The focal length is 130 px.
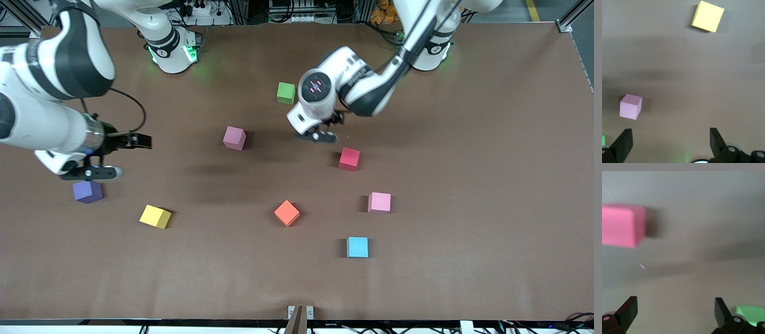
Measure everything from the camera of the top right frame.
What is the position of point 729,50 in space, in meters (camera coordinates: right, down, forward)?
(0.150, -0.099, 0.427)

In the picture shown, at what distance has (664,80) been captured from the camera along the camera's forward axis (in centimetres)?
46.8

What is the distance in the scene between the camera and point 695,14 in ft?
1.172

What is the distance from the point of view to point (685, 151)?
1.971 feet

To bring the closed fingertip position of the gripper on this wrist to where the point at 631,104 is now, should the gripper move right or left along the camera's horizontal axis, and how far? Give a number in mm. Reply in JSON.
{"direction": "left", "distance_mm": 161}

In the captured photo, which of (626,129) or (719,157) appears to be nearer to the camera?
(719,157)

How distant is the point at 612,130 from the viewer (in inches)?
22.01

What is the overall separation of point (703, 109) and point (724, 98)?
0.090 metres

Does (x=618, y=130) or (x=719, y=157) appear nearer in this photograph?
(x=719, y=157)

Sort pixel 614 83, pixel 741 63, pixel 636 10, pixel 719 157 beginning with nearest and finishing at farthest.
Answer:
pixel 719 157 → pixel 636 10 → pixel 741 63 → pixel 614 83

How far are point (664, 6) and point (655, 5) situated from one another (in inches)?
1.06

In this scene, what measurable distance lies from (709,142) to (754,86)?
306 mm

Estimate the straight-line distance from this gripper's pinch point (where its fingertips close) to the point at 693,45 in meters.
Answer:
0.316

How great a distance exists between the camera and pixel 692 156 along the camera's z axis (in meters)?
0.614

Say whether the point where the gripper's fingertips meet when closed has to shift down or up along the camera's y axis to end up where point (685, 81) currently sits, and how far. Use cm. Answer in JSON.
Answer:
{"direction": "up", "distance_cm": 6.1}

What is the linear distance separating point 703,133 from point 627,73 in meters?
0.392

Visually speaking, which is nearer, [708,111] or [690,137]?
[708,111]

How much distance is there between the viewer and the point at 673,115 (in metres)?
0.525

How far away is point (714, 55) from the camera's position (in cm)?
43.3

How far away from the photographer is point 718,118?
1.734 ft

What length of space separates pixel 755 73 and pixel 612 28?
0.493 meters

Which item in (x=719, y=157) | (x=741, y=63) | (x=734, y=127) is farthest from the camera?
(x=734, y=127)

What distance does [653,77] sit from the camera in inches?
18.25

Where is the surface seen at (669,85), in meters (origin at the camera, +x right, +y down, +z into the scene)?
(-0.051, 0.014, 0.475)

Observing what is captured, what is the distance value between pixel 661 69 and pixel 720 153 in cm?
37.8

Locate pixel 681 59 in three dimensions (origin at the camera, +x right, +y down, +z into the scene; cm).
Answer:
(-0.9, -7.3, 44.0)

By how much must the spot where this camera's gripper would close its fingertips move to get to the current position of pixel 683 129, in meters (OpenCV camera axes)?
(0.017, 0.144, 0.389)
